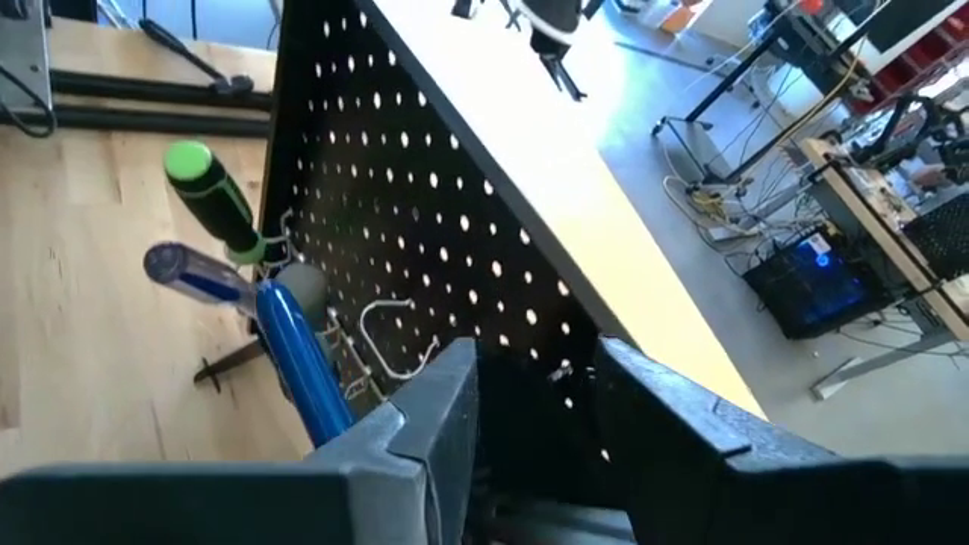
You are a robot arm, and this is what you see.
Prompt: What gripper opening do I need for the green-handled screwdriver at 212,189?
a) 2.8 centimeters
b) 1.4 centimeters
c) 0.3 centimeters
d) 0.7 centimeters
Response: a

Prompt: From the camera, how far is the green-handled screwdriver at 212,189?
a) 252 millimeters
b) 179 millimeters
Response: a

